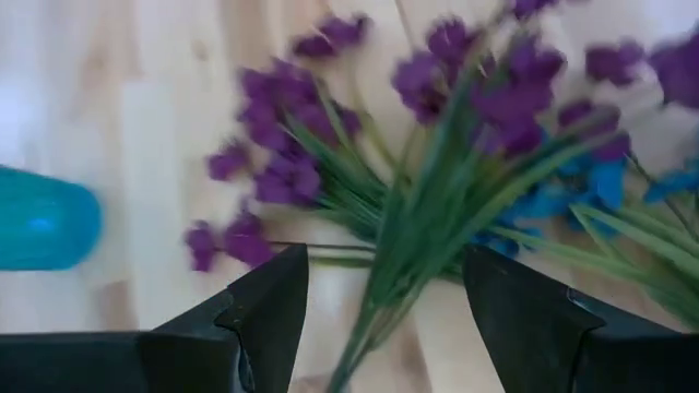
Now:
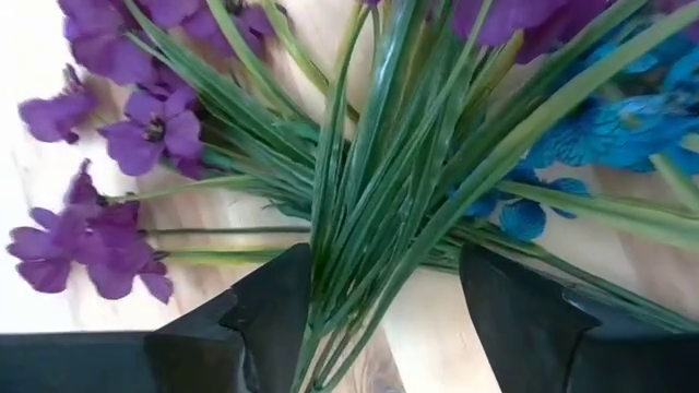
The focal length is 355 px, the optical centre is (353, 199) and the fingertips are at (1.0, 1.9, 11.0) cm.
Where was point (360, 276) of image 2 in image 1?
[404, 274]
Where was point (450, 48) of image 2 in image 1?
[464, 152]
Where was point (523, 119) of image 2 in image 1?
[502, 190]
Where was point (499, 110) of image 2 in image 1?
[491, 185]
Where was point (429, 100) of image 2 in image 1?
[452, 178]
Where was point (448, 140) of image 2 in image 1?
[462, 199]
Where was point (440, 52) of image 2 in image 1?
[460, 154]
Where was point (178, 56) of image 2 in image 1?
[305, 138]
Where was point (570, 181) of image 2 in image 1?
[532, 230]
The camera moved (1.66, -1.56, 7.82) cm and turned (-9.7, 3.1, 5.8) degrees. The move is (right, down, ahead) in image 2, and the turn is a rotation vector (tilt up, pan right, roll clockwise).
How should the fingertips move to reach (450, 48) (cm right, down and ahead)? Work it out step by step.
Same point in image 1: (464, 152)
Lens distortion: small
Corrected for the turn = (464, 152) rotated by (9.7, -3.1, -5.8) degrees = (439, 80)
Disparity in y = 80 - 48 = 32 px
Pixels from centre = 80 - 199 = -119 px
Depth = (focal length * move down - pixels from centre * move ahead) / disparity = (355 * (-1.56) - (-119) * 7.82) / 32 = (-553.8 - (-930.58)) / 32 = 376.78 / 32 = 11.8 cm
Right of the camera = (x - centre x) * depth / focal length = (450 - 353) * 11.8 / 355 = 3.2 cm
Down from the camera = (y - centre y) * depth / focal length = (48 - 199) * 11.8 / 355 = -5.0 cm
From the fingertips = (right, down, depth) - fingertips = (3.2, -5.0, 11.8) - (1.0, 1.9, 11.0) = (2.2, -6.9, 0.8) cm
Between the fingers? no
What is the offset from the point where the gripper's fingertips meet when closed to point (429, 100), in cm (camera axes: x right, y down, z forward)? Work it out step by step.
Same point in image 1: (452, 178)
Lens distortion: small
Corrected for the turn = (452, 178) rotated by (9.7, -3.1, -5.8) degrees = (428, 108)
Disparity in y = 108 - 100 = 8 px, too small to triangulate
Estimated depth: about 11.2 cm
Right of the camera = (x - centre x) * depth / focal length = (429 - 353) * 11.2 / 355 = 2.4 cm
Down from the camera = (y - centre y) * depth / focal length = (100 - 199) * 11.2 / 355 = -3.1 cm
From the fingertips = (right, down, depth) - fingertips = (2.4, -3.1, 11.2) - (1.0, 1.9, 11.0) = (1.4, -5.0, 0.2) cm
Between the fingers? no
